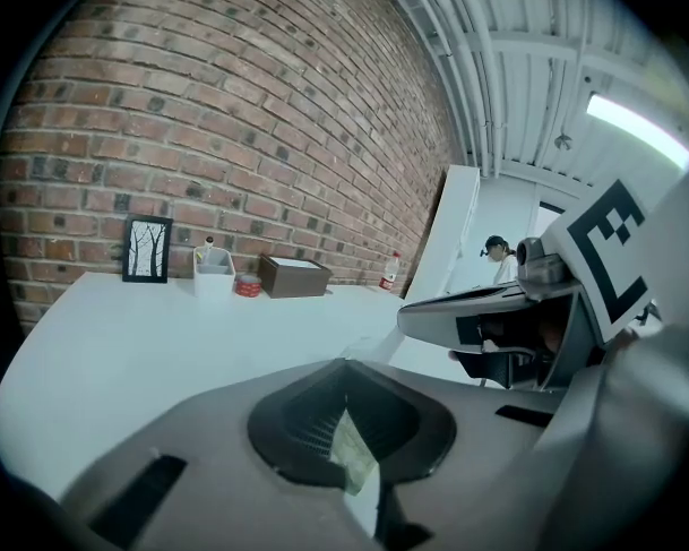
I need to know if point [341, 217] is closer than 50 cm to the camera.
No
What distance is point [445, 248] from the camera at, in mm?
1251 mm
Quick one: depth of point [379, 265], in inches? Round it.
41 in
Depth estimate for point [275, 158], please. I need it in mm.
415 mm
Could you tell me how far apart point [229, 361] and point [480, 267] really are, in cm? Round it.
257 cm
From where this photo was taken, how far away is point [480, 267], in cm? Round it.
189 cm
